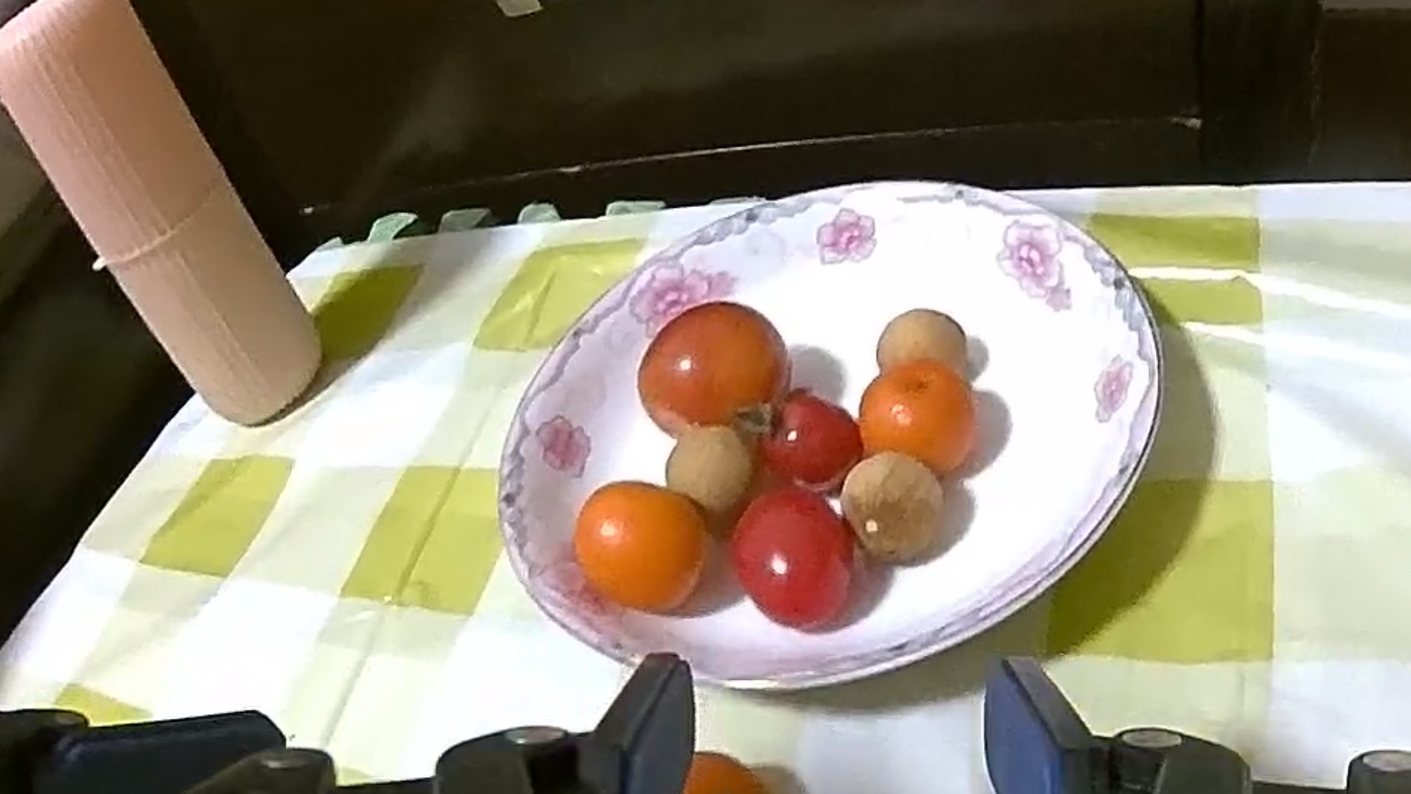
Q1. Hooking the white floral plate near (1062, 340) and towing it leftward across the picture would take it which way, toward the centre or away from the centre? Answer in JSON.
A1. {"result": "toward the centre"}

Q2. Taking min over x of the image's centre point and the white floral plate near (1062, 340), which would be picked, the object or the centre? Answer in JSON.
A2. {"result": "the centre"}

